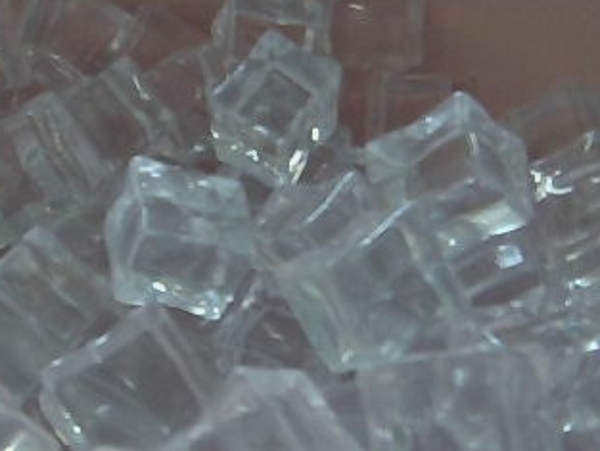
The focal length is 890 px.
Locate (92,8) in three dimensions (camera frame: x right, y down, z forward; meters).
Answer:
(-0.054, -0.057, 0.231)

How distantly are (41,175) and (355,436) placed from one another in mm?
102

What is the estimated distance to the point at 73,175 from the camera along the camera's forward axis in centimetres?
20.8

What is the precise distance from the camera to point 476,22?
23.6 cm

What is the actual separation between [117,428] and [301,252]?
0.184 ft

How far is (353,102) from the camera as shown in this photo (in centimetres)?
24.0

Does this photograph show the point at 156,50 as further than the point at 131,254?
Yes

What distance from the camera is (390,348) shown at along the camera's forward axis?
176 millimetres

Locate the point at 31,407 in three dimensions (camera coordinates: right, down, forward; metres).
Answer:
(-0.050, 0.034, 0.161)

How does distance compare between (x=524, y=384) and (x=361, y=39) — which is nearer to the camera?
(x=524, y=384)

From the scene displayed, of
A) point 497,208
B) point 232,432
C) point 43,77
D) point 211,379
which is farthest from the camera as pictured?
point 43,77

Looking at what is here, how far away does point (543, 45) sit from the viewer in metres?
0.23

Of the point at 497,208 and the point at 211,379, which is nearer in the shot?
the point at 211,379

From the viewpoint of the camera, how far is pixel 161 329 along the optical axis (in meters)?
0.17

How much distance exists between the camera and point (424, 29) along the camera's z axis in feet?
0.79

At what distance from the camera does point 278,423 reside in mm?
141

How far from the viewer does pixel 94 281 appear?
18.7cm

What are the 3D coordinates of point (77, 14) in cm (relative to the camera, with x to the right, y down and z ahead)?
(-5.8, -5.5, 22.9)

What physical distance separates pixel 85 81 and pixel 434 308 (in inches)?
4.22

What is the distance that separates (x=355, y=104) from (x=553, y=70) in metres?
0.05

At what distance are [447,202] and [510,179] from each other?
0.01 meters

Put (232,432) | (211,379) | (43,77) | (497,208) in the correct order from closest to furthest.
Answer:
(232,432)
(211,379)
(497,208)
(43,77)
